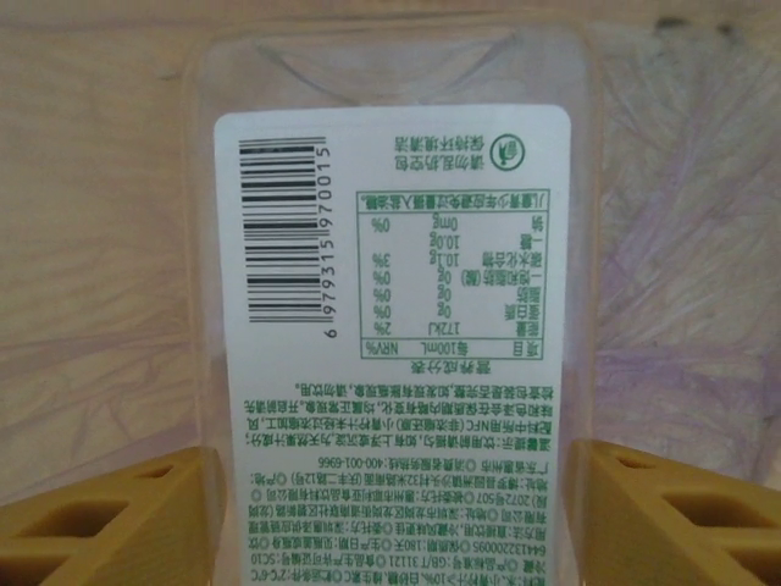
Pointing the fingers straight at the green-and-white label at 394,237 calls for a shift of 0.1 centimeters to the right and 4.6 centimeters up.
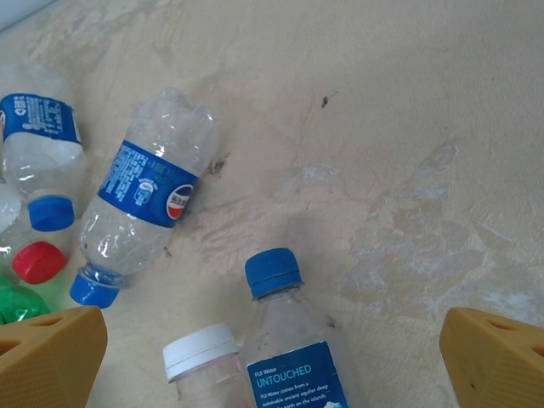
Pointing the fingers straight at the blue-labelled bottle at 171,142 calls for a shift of 6.6 centimeters to the left and 1.0 centimeters up.
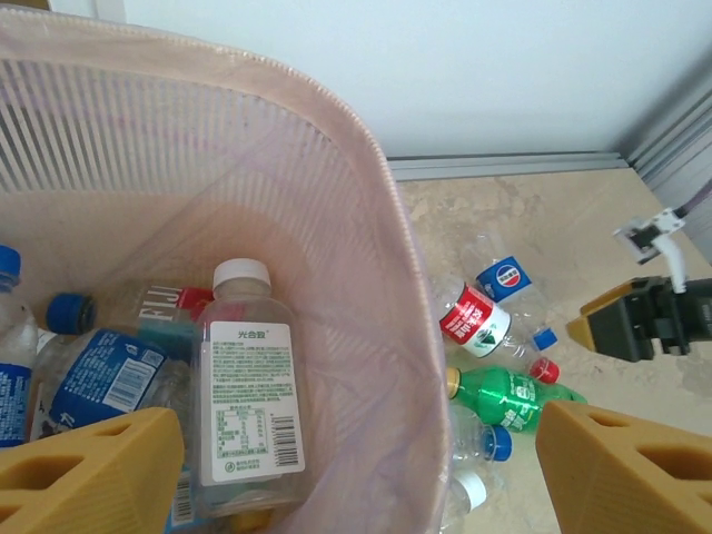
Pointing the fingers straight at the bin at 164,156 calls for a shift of 10.8 centimeters to the left and 2.0 centimeters up.
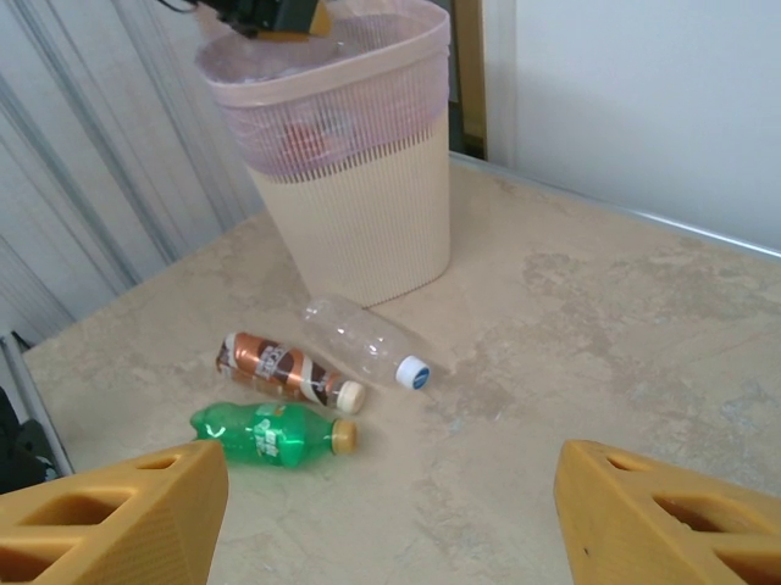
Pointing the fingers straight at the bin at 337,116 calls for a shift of 5.4 centimeters to the left and 1.4 centimeters up.
